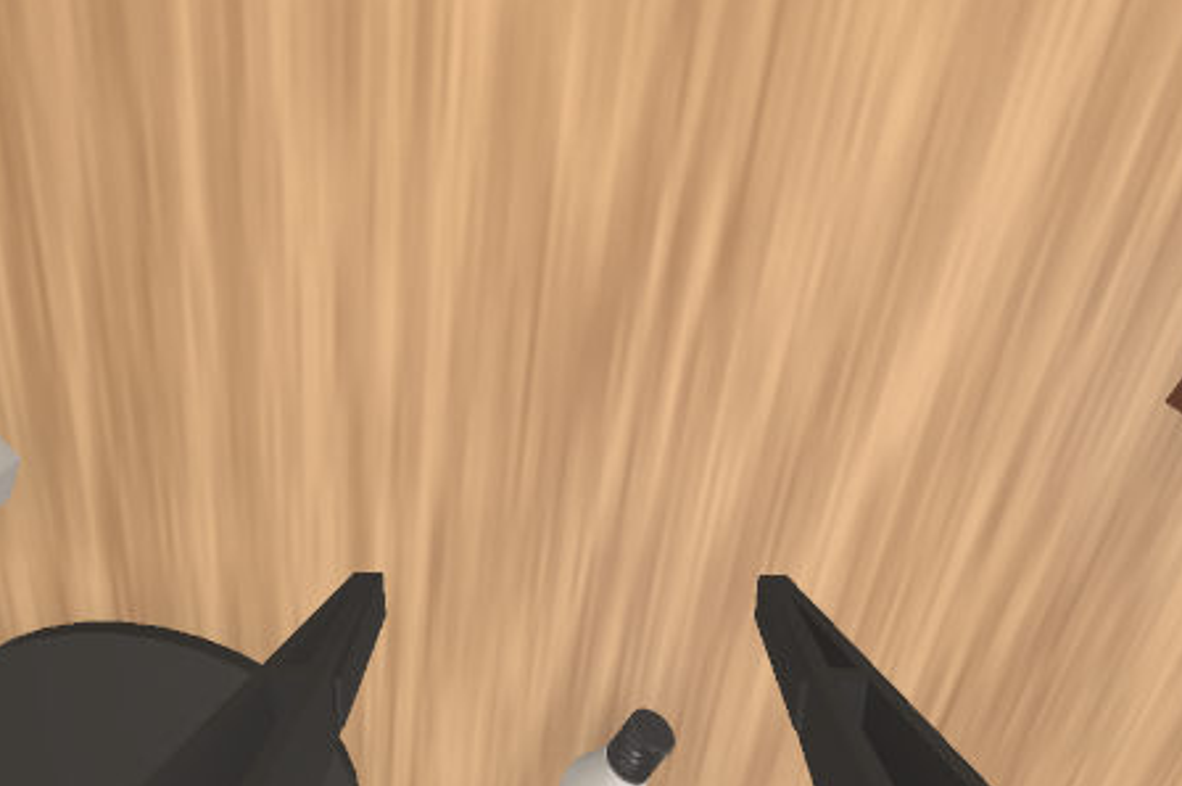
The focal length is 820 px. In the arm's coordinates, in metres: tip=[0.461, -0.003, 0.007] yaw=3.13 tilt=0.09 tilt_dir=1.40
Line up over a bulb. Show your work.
Bulb: at (613, 779)
Where the gripper would land: (574, 471)
Error right in the picture ~ 0.010 m
Error up in the picture ~ -0.071 m
Picture right, in the arm's axes = (cos(yaw), sin(yaw)) = (cos(3.13), sin(3.13)) = (-1.000, 0.012)
Picture up, in the arm's axes = (-sin(yaw), cos(yaw)) = (-0.012, -1.000)
Move = error right * picture right + error up * picture up = 0.010 * (-1.000, 0.012) + (-0.071) * (-0.012, -1.000) = (-0.009, 0.071) m
New position = tip + move = (0.461, -0.003) + (-0.009, 0.071) = (0.452, 0.068) m
Length of the move = sqrt((-0.009)**2 + 0.071**2) = 0.072 m
Lined up already (within 0.02 m)? 0.072 >= 0.02, so no
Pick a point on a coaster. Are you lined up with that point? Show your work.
Coaster: at (93, 742)
Where the gripper would land: (574, 471)
Error right in the picture ~ -0.115 m
Error up in the picture ~ -0.075 m
Picture right, in the arm's axes = (cos(yaw), sin(yaw)) = (cos(3.13), sin(3.13)) = (-1.000, 0.012)
Picture up, in the arm's axes = (-sin(yaw), cos(yaw)) = (-0.012, -1.000)
Move = error right * picture right + error up * picture up = -0.115 * (-1.000, 0.012) + (-0.075) * (-0.012, -1.000) = (0.116, 0.074) m
New position = tip + move = (0.461, -0.003) + (0.116, 0.074) = (0.577, 0.071) m
Length of the move = sqrt(0.116**2 + 0.074**2) = 0.138 m
Lined up (within 0.02 m)? 0.138 >= 0.02, so no
